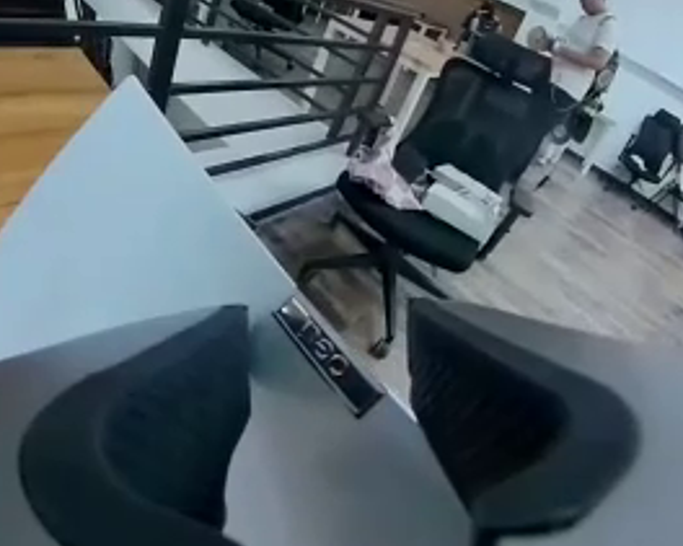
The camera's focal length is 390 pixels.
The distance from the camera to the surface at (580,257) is 251.7cm.
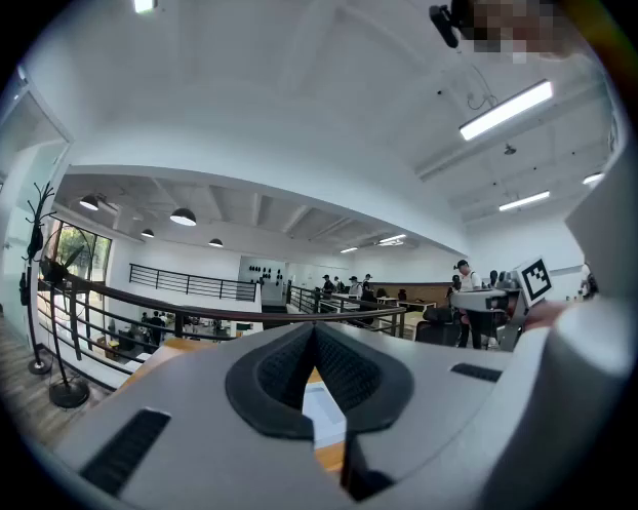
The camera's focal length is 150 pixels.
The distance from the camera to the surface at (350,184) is 178.6cm.
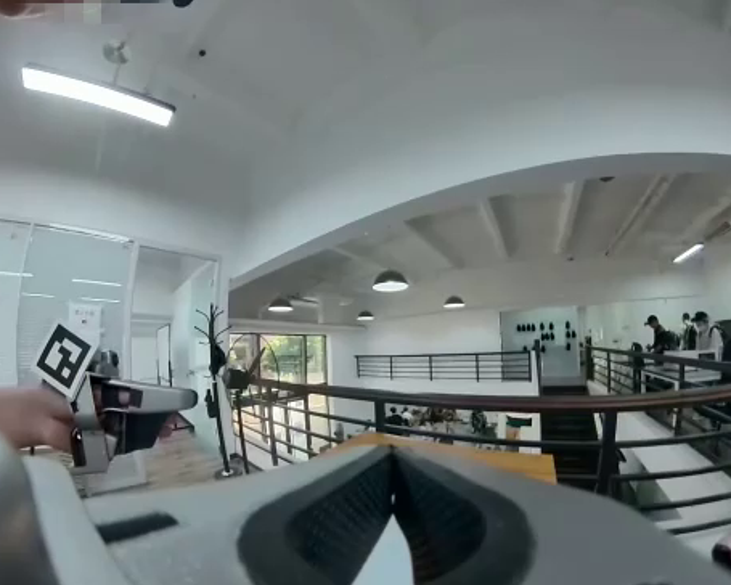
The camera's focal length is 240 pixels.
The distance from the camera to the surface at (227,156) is 266.2cm.
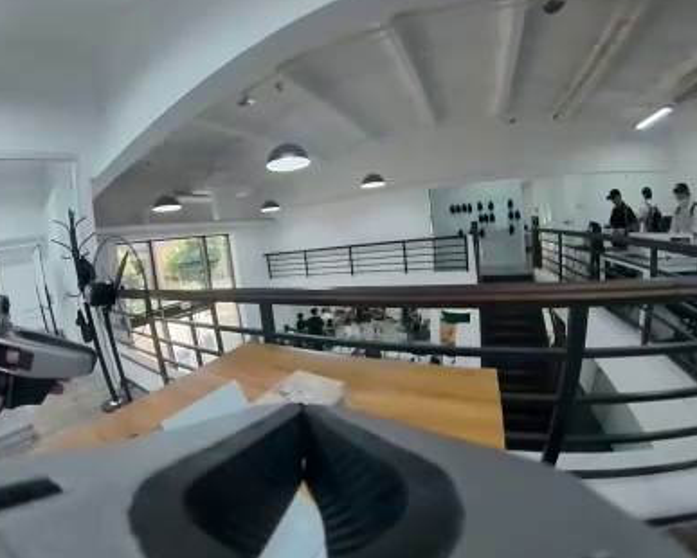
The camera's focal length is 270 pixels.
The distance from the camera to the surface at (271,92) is 342.1cm.
